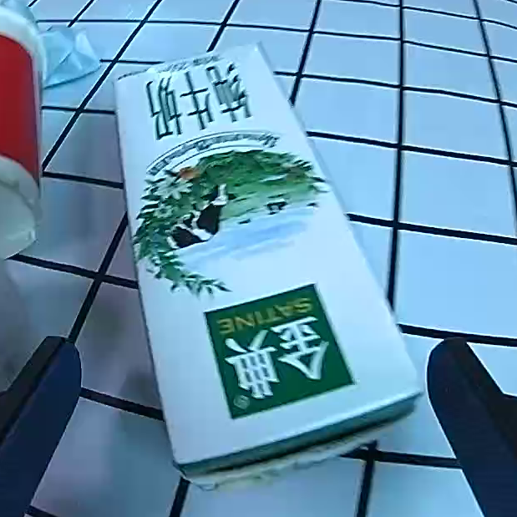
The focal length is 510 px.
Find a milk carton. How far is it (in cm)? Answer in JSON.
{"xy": [262, 265], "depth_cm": 11.7}
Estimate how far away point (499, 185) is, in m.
0.176
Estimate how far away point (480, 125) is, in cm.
19.8
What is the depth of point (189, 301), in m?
0.113
